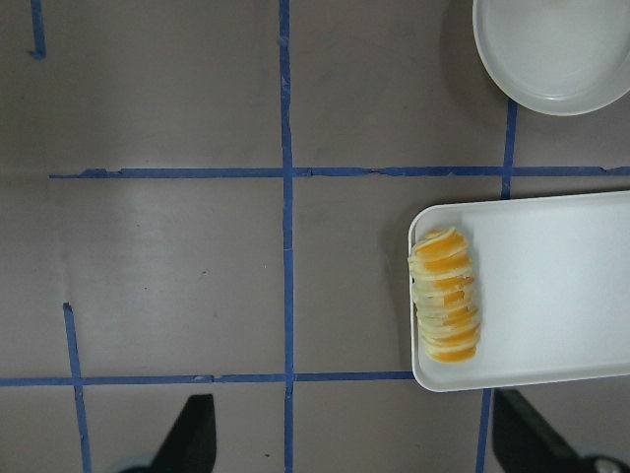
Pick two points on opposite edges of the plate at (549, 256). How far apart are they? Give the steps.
Actual span ≈ 21.9 cm
Edges: (515, 200), (528, 383)
Span in the image = √((528 − 515)² + (383 − 200)²) = 183 px
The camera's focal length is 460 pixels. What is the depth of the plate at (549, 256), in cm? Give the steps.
Depth = focal length × actual span ÷ span in the image = 460 × 21.9 ÷ 183 = 55.0 cm
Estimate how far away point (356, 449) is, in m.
0.553
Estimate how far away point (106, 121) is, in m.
0.459
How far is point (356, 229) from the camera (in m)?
0.496
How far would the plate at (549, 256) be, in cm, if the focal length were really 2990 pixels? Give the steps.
Depth = focal length × actual span ÷ span in the image = 2990 × 21.9 ÷ 183 = 357.8 cm
